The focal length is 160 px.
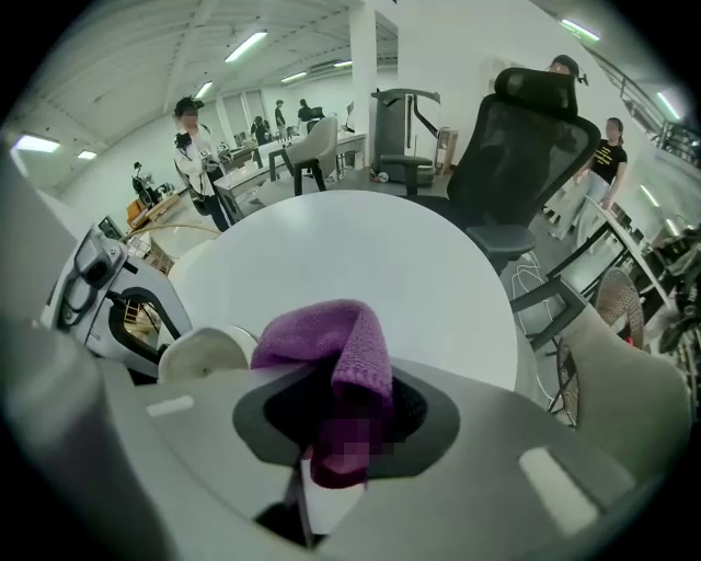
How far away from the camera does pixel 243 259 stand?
0.25m

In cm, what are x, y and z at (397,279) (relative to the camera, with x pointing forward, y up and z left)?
(20.5, -0.7, -5.8)

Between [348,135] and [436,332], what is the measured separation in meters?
2.60

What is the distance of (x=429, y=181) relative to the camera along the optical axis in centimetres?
177.6

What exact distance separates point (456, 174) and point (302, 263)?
0.85 meters

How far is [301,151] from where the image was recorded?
36.46 inches

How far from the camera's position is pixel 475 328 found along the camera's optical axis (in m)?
0.15

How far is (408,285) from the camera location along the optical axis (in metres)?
0.20

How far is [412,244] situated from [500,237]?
241 millimetres

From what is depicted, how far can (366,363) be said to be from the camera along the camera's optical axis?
0.216ft

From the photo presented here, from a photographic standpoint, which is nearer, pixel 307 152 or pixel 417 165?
pixel 417 165

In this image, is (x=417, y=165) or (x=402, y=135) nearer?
(x=417, y=165)

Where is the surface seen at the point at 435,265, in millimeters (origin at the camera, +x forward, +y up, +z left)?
(210, 12, -115)

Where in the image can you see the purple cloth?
(342, 344)

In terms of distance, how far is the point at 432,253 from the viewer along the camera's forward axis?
0.22m

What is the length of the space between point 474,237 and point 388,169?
75.87 inches

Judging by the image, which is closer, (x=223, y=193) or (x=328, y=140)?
(x=328, y=140)

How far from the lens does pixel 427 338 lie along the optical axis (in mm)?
157
